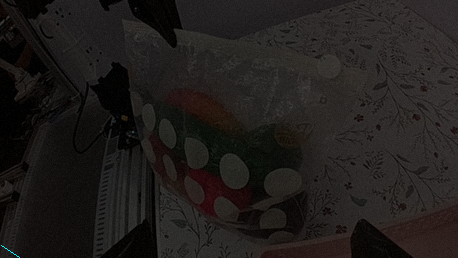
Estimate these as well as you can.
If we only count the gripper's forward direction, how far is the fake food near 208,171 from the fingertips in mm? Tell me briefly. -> About 113 mm, forward only.
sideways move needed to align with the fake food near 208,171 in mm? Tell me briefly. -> 35 mm left, approximately.
